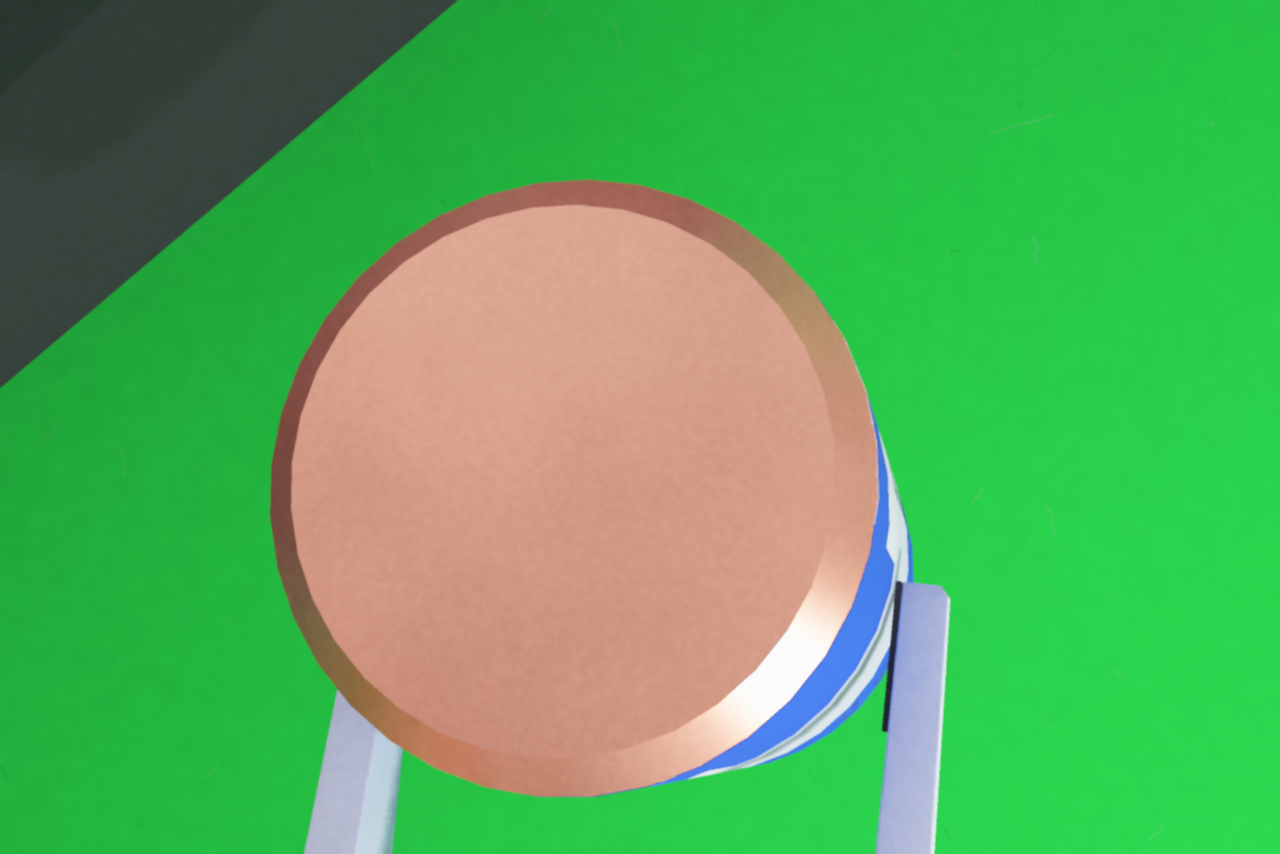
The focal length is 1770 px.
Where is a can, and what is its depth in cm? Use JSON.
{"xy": [588, 497], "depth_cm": 18.2}
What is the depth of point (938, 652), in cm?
22.9
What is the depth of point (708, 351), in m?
0.183
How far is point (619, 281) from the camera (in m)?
0.186
